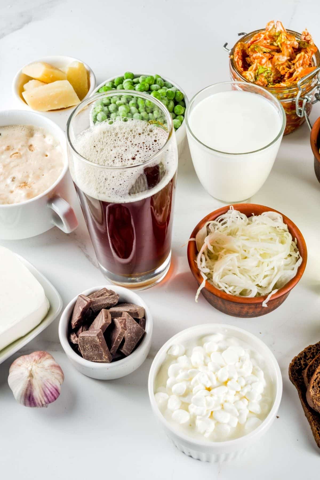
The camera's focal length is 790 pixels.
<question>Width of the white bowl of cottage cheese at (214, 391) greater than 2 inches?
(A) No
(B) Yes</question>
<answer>(B)</answer>
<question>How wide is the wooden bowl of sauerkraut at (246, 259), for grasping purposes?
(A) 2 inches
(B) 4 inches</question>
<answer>(B)</answer>
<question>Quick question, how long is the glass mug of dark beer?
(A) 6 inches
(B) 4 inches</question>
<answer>(A)</answer>
